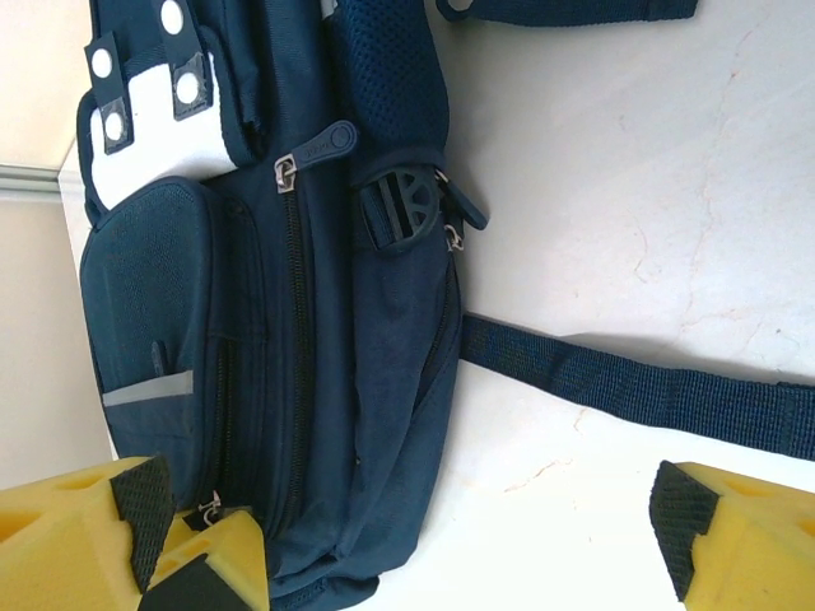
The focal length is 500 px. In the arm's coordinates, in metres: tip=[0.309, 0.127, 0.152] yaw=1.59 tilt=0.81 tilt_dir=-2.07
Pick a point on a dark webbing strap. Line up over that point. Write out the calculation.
Dark webbing strap: pixel (637, 386)
Spot straight below the gripper: (644, 368)
Error right in the picture ≈ -0.002 m
Error up in the picture ≈ -0.008 m
Picture right, in the arm's axes = (cos(yaw), sin(yaw)) = (cos(1.59), sin(1.59)) = (-0.019, 1.000)
Picture up, in the arm's axes = (-sin(yaw), cos(yaw)) = (-1.000, -0.019)
Move = error right × picture right + error up × picture up = -0.002 × (-0.019, 1.000) + (-0.008) × (-1.000, -0.019) = (0.008, -0.002) m
New position = tip + move = (0.309, 0.127) + (0.008, -0.002) = (0.317, 0.125) m
Distance to move = √(0.008² + (-0.002)²) = 0.008 m
Lined up already (within 0.02 m)? 0.008 < 0.02, so yes
